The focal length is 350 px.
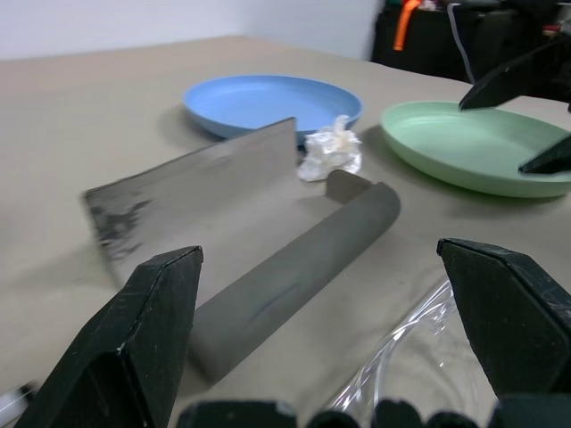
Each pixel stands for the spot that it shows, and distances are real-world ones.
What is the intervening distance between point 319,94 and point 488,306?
42.4cm

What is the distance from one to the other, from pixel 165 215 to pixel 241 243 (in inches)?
2.11

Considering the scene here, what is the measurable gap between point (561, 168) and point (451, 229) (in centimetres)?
7.4

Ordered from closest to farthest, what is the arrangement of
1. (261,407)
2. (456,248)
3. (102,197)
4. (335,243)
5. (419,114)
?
(261,407)
(456,248)
(102,197)
(335,243)
(419,114)

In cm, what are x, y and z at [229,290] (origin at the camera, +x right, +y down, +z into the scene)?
(-2.4, 3.2, 15.3)

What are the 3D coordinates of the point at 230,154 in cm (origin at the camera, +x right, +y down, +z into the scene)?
(-3.0, -3.4, 19.6)

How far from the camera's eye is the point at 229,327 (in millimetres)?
142

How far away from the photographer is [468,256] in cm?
8.8

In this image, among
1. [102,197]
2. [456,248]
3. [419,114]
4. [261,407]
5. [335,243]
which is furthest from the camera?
[419,114]

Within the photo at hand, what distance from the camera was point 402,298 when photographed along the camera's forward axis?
0.640 feet

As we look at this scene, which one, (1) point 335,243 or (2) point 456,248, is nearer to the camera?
(2) point 456,248

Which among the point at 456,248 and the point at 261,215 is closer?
the point at 456,248

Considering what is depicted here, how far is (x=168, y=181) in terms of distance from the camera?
0.17 metres

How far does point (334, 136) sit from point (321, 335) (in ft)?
0.60

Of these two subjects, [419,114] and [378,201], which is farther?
[419,114]

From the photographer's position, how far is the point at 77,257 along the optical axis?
0.20 meters

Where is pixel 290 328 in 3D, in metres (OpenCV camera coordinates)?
(0.002, 0.055, 0.172)

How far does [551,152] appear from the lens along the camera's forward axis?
197 mm

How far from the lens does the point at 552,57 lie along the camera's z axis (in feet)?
0.74

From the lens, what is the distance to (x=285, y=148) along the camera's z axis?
0.792 feet

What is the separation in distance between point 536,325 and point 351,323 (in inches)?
4.66

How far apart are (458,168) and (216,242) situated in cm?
20.1

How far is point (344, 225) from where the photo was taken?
0.20m
